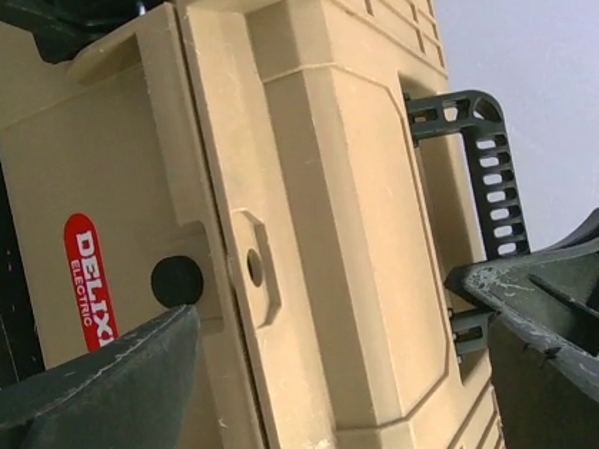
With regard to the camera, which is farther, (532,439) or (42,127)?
(42,127)

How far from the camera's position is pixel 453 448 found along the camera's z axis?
9.57 inches

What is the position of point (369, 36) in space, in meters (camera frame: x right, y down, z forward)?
(0.032, -0.085, 0.255)

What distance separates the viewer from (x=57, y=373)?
9.9cm

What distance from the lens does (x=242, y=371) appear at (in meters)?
0.211

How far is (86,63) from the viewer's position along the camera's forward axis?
0.244 meters

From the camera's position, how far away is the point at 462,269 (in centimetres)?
30.1

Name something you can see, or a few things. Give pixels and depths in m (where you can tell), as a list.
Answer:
- red oval label [92, 275]
- handle [488, 188]
- round black button [176, 280]: 0.233 m
- toolbox [316, 256]: 0.221 m

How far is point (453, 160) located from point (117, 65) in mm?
213

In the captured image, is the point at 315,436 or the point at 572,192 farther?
the point at 572,192

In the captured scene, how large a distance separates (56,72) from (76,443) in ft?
0.742

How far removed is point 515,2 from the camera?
69.8cm

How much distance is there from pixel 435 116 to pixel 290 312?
0.148m

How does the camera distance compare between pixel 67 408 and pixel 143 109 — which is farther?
pixel 143 109

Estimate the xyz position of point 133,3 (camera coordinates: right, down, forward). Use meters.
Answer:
(-0.065, -0.087, 0.228)

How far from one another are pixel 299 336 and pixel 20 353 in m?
0.186

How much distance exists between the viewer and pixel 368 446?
216mm

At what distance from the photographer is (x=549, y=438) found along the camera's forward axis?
0.320 ft
